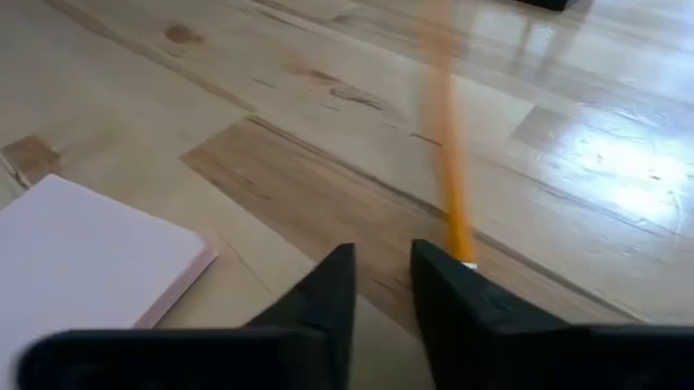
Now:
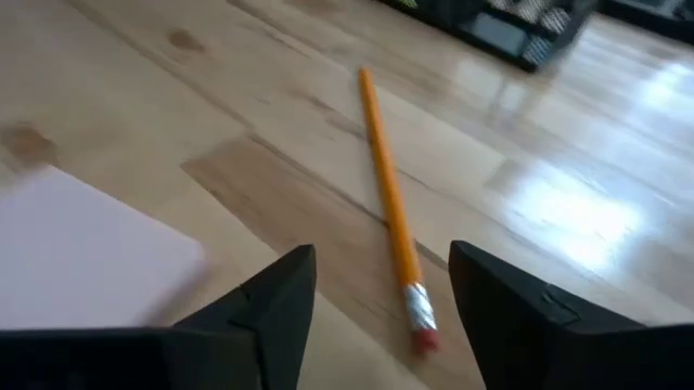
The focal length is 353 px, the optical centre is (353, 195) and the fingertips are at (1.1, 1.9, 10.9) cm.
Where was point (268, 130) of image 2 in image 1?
[269, 110]
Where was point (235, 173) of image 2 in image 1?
[236, 159]
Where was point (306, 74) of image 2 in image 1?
[306, 48]
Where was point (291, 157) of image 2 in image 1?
[294, 135]
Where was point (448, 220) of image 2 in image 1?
[471, 181]
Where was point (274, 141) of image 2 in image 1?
[276, 121]
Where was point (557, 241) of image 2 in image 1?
[603, 189]
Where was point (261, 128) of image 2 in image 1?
[262, 109]
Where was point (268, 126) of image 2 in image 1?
[269, 106]
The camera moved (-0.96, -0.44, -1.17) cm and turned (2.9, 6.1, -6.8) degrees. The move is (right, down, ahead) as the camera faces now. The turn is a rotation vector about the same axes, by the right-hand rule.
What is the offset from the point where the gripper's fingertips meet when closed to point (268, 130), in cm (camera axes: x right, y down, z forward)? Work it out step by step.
In image 1: (269, 110)
Lens distortion: small
Corrected for the turn = (269, 110) rotated by (-2.9, -6.1, 6.8) degrees = (239, 115)
Shift in x = 239 - 268 = -29 px
Pixels from centre = 239 - 353 = -114 px
Depth = (focal length * move right - pixels from centre * move ahead) / shift = (353 * (-0.96) - (-114) * (-1.17)) / (-29) = (-338.88 - 133.38) / (-29) = -472.26 / (-29) = 16.3 cm
Right of the camera = (x - centre x) * depth / focal length = (268 - 353) * 16.3 / 353 = -3.9 cm
Down from the camera = (y - centre y) * depth / focal length = (130 - 195) * 16.3 / 353 = -3.0 cm
Offset = (right, down, depth) - fingertips = (-3.9, -3.0, 16.3) - (1.1, 1.9, 10.9) = (-5.0, -4.9, 5.4) cm
Would the fingertips close on that exact spot? no
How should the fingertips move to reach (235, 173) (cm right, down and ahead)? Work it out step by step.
In image 1: (236, 159)
Lens distortion: small
Corrected for the turn = (236, 159) rotated by (-2.9, -6.1, 6.8) degrees = (198, 159)
Shift in x = 198 - 235 = -37 px
Pixels from centre = 198 - 353 = -155 px
Depth = (focal length * move right - pixels from centre * move ahead) / shift = (353 * (-0.96) - (-155) * (-1.17)) / (-37) = (-338.88 - 181.35) / (-37) = -520.23 / (-37) = 14.1 cm
Right of the camera = (x - centre x) * depth / focal length = (235 - 353) * 14.1 / 353 = -4.7 cm
Down from the camera = (y - centre y) * depth / focal length = (173 - 195) * 14.1 / 353 = -0.9 cm
Offset = (right, down, depth) - fingertips = (-4.7, -0.9, 14.1) - (1.1, 1.9, 10.9) = (-5.8, -2.8, 3.2) cm
Would the fingertips close on that exact spot? no
